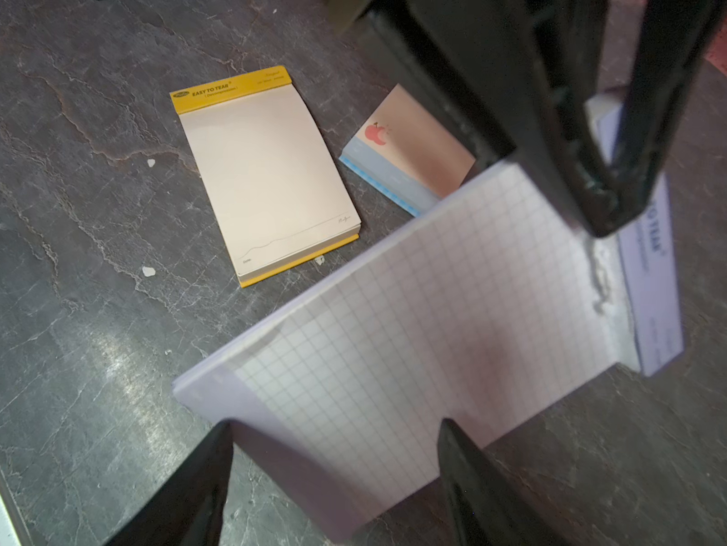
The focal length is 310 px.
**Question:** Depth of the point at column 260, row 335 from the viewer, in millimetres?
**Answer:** 82 millimetres

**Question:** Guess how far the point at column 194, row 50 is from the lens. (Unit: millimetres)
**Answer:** 246 millimetres

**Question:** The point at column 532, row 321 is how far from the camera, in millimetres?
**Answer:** 104 millimetres

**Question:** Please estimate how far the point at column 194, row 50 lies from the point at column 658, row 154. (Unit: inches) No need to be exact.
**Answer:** 12 inches

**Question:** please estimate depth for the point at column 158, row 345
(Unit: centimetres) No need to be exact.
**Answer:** 18 centimetres

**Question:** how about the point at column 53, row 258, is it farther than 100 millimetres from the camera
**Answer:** yes

